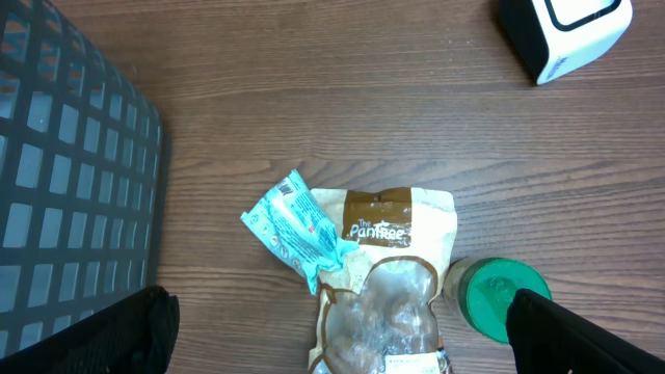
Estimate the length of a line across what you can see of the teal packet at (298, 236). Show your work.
Physical span: about 6.6 cm
Opposite edges: (276, 256), (324, 213)
Apparent span = sqrt((324 - 276)^2 + (256 - 213)^2) = 64 px
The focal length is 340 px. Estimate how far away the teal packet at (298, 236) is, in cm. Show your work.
Distance from the camera = focal length * physical span / apparent span = 340 * 6.6 / 64 = 35.1 cm
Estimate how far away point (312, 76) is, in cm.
40.6
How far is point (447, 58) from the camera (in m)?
0.394
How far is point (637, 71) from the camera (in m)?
0.370
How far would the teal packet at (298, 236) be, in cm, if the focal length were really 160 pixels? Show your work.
Distance from the camera = focal length * physical span / apparent span = 160 * 6.6 / 64 = 16.5 cm
